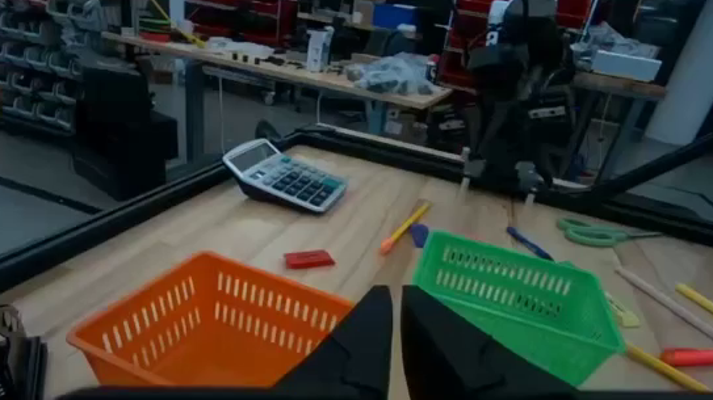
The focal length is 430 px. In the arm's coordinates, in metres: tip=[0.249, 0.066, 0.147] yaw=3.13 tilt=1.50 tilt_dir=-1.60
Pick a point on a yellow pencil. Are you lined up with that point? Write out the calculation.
Yellow pencil: pixel (388, 244)
Going straight down, the gripper lands: below the image
Offset right in the image: about 0.040 m
Offset up in the image: about 0.333 m
Image right, in the arm's axes = (cos(yaw), sin(yaw)) = (cos(3.13), sin(3.13)) = (-1.000, 0.012)
Image up, in the arm's axes = (-sin(yaw), cos(yaw)) = (-0.012, -1.000)
Move = offset right * image right + offset up * image up = 0.040 * (-1.000, 0.012) + 0.333 * (-0.012, -1.000) = (-0.044, -0.333) m
New position = tip + move = (0.249, 0.066) + (-0.044, -0.333) = (0.205, -0.267) m
Length of the move = sqrt((-0.044)^2 + (-0.333)^2) = 0.336 m
Lined up (within 0.02 m)? 0.336 >= 0.02, so no
